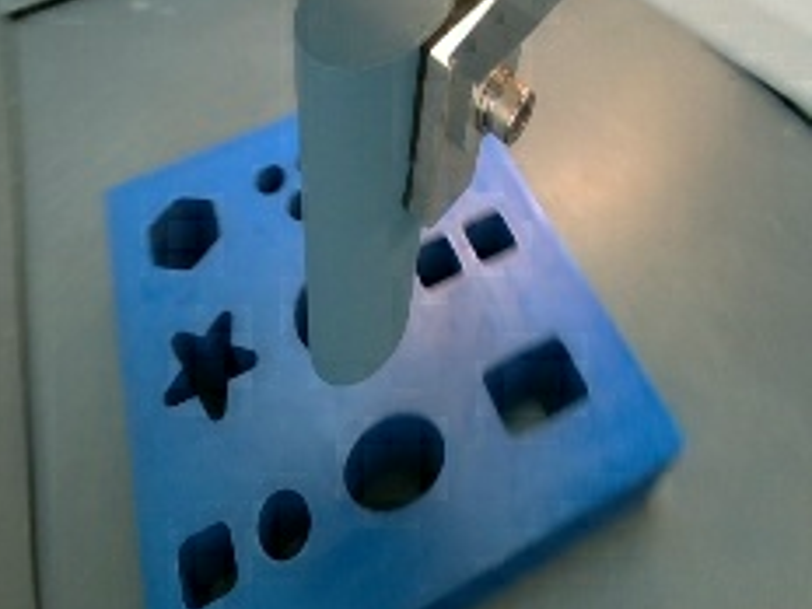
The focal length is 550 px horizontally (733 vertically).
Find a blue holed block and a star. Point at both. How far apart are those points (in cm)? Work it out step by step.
Blue holed block: at (295, 530), depth ~ 25.2 cm
Star: at (211, 362), depth ~ 28.6 cm
Gap across the image ~ 7.1 cm
Depth gap = 28.6 - 25.2 = 3.4 cm
Straight-line distance = sqrt(gap across the image**2 + depth gap**2) = sqrt(7.1**2 + 3.4**2) = 7.9 cm
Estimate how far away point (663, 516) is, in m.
0.27
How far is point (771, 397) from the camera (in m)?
0.29
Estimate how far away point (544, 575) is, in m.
0.26
